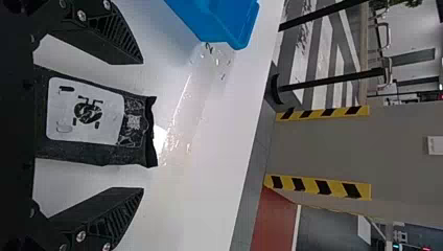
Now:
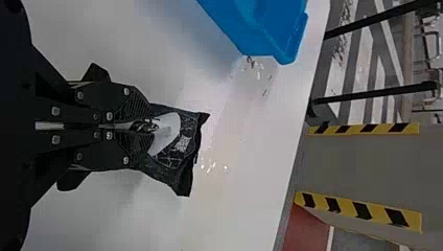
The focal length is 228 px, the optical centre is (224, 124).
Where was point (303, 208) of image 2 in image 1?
[272, 190]
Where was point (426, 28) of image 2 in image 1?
[379, 20]
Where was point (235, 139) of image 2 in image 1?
[196, 120]
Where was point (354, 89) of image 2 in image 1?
[316, 76]
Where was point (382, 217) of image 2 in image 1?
[340, 190]
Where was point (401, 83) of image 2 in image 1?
[358, 70]
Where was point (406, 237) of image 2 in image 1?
[360, 207]
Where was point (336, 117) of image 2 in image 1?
[301, 103]
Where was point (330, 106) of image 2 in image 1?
[295, 93]
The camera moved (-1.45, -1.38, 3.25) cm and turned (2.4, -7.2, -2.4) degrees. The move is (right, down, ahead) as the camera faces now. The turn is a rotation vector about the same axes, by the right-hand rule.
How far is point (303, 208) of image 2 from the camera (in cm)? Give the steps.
Same point in image 1: (272, 190)
Lens distortion: small
Corrected for the turn = (272, 190) rotated by (-2.4, 7.2, 2.4) degrees = (301, 206)
Disparity in x = 301 − 303 = -2 px, too small to triangulate
Depth by eye ≈ 201.7 cm
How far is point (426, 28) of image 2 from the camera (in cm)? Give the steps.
Same point in image 1: (379, 20)
Lens distortion: small
Corrected for the turn = (379, 20) rotated by (-2.4, 7.2, 2.4) degrees = (426, 29)
Disparity in y = 29 − 28 = 1 px, too small to triangulate
Depth by eye ≈ 712.4 cm
